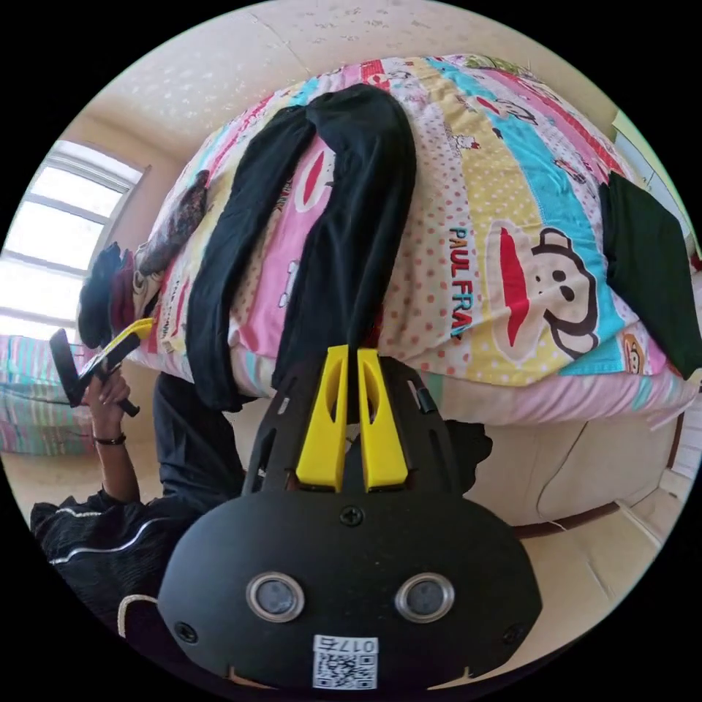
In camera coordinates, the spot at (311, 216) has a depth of 339 mm.
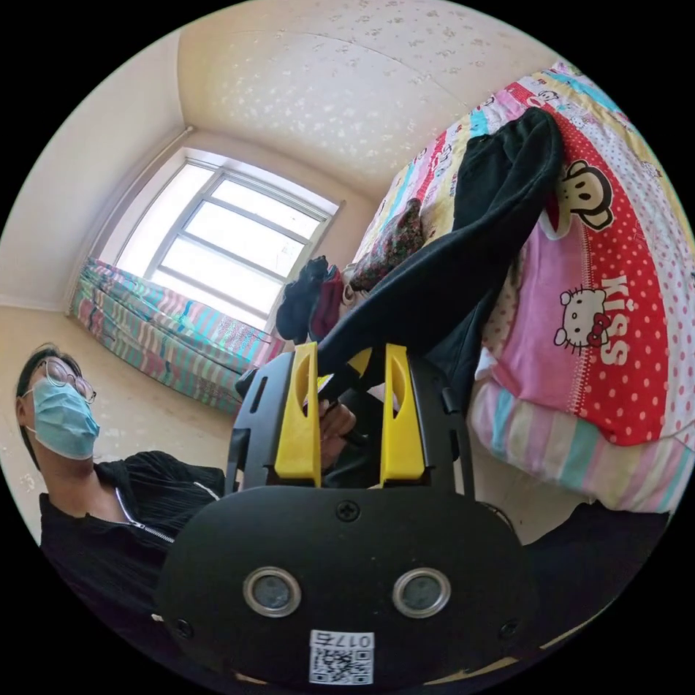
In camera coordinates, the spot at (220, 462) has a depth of 971 mm.
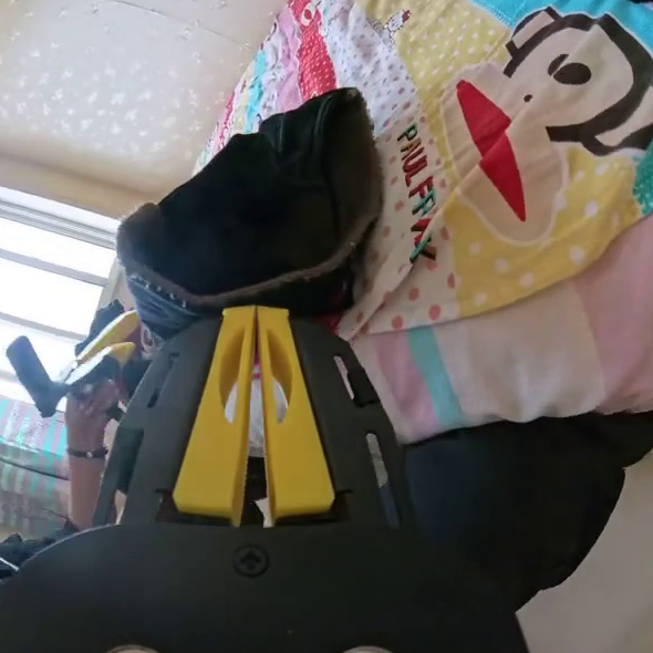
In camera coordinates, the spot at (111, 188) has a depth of 2072 mm.
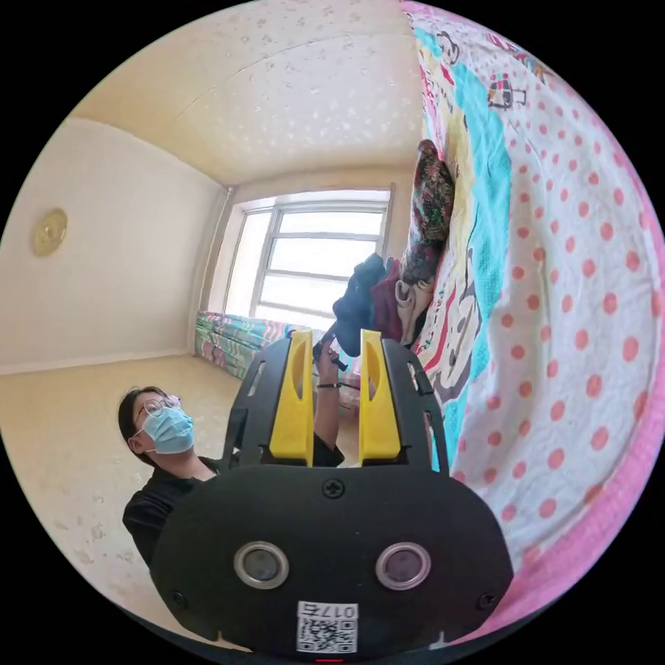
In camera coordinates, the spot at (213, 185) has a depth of 2130 mm.
